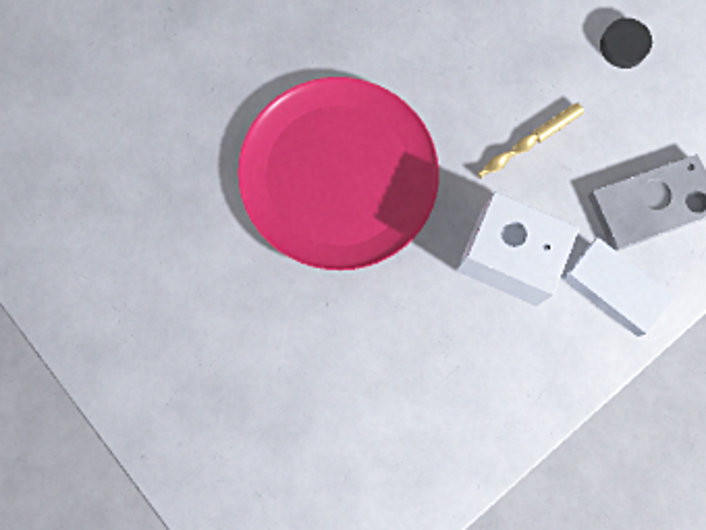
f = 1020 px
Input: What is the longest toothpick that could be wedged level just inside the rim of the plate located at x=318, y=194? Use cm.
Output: 17.2
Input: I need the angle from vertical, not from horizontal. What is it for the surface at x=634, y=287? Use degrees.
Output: 90
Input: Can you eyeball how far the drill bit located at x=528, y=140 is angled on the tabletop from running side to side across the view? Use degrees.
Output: 35
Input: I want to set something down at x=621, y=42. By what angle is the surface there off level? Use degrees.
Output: 1
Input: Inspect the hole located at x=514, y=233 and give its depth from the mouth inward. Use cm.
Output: 1.4
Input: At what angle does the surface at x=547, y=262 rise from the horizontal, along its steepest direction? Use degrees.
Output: 1
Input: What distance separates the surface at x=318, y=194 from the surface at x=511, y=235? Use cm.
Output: 17.1
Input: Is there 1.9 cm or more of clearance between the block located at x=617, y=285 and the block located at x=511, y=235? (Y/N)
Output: N
